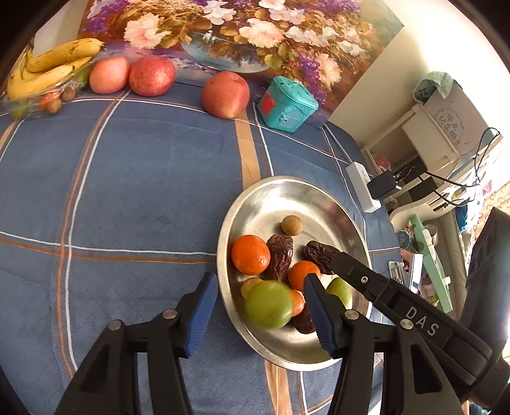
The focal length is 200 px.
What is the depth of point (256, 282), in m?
0.180
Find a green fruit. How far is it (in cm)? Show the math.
Pixel: (268, 304)
Edges: (244, 305), (293, 305)
Span in pixels = 293 - 244 = 49 px
Physical span ≈ 4.0 cm
Depth = focal length · physical span / span in pixels = 200 · 4.0 / 49 = 16.3 cm
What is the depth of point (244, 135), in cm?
27.7
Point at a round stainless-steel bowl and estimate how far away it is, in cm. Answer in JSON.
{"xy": [259, 209], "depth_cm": 23.1}
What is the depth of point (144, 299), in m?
0.143
